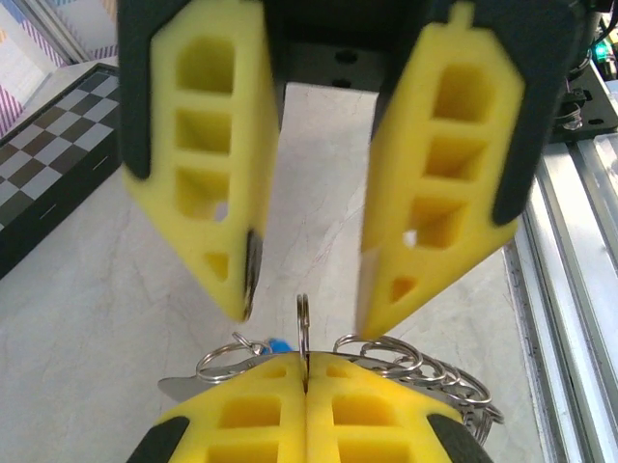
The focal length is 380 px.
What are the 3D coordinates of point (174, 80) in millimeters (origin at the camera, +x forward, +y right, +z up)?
(68, -23, 28)

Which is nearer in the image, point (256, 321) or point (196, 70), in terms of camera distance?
point (196, 70)

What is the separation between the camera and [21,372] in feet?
1.099

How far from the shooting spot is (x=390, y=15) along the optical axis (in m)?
0.090

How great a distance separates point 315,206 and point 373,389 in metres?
0.288

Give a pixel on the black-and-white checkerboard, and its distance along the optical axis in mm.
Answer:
[49,163], 447 mm

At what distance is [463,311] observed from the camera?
26.6cm

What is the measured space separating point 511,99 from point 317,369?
0.211 ft

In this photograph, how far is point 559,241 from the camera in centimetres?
27.6

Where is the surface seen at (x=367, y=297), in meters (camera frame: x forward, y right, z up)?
(0.080, 0.013, -0.014)

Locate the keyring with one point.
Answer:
(302, 323)

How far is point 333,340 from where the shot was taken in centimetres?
27.8

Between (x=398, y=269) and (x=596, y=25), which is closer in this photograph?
(x=398, y=269)

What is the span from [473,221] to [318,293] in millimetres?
239

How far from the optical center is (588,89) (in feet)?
1.111

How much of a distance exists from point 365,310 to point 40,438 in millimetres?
339

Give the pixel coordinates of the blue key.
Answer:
(275, 345)

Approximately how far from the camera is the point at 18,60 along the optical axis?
0.669 m

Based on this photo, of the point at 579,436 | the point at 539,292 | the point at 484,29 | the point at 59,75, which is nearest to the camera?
the point at 484,29

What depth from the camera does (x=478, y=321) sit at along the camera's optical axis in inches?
10.20
